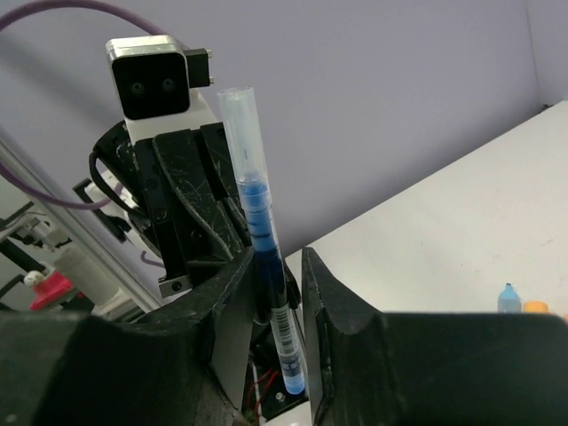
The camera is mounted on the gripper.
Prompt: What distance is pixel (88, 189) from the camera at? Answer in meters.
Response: 0.474 meters.

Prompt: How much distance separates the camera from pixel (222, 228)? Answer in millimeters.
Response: 171 millimeters.

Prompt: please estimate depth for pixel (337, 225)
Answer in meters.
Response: 0.819 meters.

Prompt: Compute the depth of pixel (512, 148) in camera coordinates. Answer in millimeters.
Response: 698 millimeters.

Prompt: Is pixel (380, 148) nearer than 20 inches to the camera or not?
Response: No.

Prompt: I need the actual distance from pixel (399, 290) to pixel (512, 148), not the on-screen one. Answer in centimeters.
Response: 40.3 centimeters.

